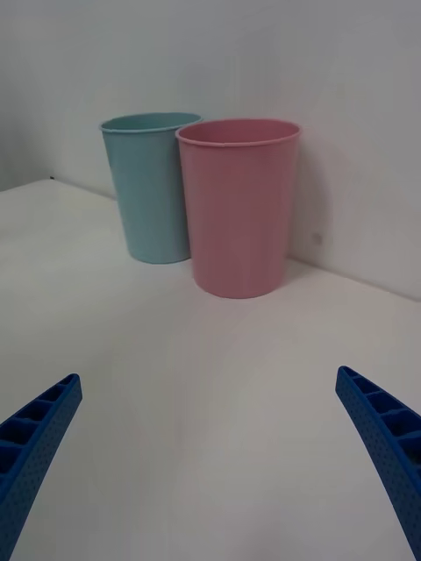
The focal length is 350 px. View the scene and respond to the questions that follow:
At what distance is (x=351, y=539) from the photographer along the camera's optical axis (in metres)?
0.257

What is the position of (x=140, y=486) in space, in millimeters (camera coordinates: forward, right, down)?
(296, -57, 176)

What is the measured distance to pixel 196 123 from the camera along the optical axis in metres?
0.494

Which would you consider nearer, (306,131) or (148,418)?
(148,418)

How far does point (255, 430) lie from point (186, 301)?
0.227 metres

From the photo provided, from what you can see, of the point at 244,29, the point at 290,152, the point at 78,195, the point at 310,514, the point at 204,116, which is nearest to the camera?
the point at 310,514

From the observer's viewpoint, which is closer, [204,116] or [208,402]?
[208,402]

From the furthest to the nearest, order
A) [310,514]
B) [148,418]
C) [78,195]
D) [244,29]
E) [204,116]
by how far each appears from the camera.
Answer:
[78,195] → [204,116] → [244,29] → [148,418] → [310,514]

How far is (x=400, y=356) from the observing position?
0.404 metres

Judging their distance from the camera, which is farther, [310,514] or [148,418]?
[148,418]

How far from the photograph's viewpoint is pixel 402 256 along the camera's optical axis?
47.9cm

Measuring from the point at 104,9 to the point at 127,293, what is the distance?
0.528 metres

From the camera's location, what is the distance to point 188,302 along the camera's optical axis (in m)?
0.509

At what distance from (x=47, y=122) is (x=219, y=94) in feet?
2.019

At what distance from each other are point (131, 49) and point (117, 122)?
0.534ft

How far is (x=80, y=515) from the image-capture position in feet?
0.915

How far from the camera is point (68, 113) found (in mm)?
853

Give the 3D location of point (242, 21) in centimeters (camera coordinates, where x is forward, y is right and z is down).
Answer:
(47.2, 4.9, -36.4)

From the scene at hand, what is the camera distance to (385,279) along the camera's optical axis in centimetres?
51.0

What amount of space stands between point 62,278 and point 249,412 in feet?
1.292

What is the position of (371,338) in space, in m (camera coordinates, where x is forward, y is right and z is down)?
(0.431, 0.207, 0.070)

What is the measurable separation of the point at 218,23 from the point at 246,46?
0.187 feet

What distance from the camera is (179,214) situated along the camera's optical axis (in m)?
0.556
